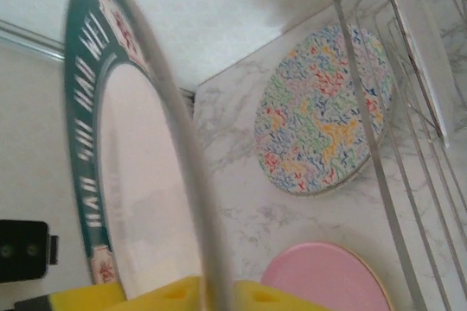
Vertical direction of the pink plate seen at <321, 273> from the speckled plate seen at <311, 144> in the frame: down
Looking at the gripper, you'd find the speckled plate seen at <311, 144> off to the right in this shot.
Increasing the gripper's distance from the pink plate seen at <321, 273> requires a lateral move to the left.
